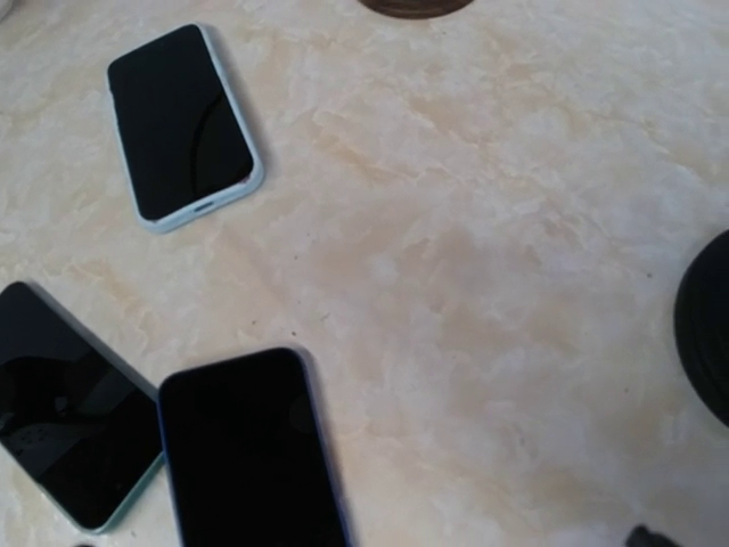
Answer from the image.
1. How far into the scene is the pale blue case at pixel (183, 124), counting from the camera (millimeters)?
Around 330 millimeters.
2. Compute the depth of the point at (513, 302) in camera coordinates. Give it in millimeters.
I'd estimate 270 millimeters.
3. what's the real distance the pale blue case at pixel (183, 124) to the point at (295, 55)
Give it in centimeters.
Best guess: 8.5 centimeters.
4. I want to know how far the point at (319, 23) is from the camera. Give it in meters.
Around 0.367 meters.
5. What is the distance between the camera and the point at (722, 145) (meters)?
0.289 meters, roughly.
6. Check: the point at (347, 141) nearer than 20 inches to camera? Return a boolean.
true
